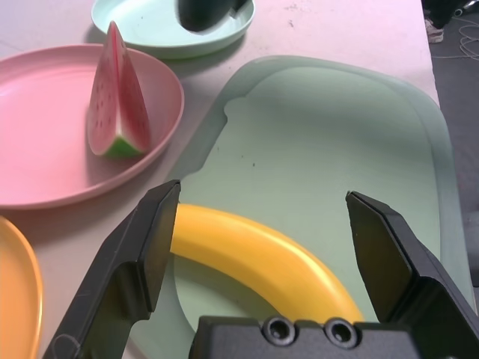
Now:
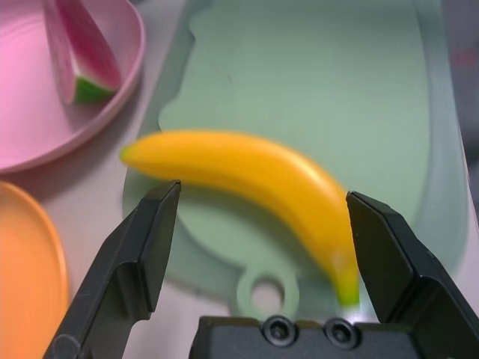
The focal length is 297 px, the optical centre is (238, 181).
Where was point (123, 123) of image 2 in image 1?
[140, 184]
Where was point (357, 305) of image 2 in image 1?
out of view
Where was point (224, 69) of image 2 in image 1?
[249, 154]
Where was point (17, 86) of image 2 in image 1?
[49, 125]
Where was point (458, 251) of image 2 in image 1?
out of view
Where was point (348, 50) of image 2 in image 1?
[368, 164]
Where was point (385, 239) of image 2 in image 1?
on the gripper
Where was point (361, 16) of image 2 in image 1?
[382, 136]
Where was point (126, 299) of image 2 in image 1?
on the gripper
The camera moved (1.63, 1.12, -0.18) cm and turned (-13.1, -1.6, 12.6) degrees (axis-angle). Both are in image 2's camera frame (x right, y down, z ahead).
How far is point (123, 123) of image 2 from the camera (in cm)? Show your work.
Same point in image 1: (140, 184)
Lens distortion: small
Without the rotation = (140, 184) rotated by (13.1, 1.6, -12.6) degrees = (143, 137)
Disparity in x = 143 - 123 = 20 px
Pixels from centre = 143 - 238 = -95 px
Depth = (focal length · move right - pixels from centre · move ahead) / disparity = (297 · 1.63 - (-95) · (-0.18)) / 20 = (484.11 - 17.1) / 20 = 467.01 / 20 = 23.4 cm
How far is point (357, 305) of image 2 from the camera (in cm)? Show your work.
Same point in image 1: out of view, so can't triangulate
Estimated depth ≈ 15.4 cm
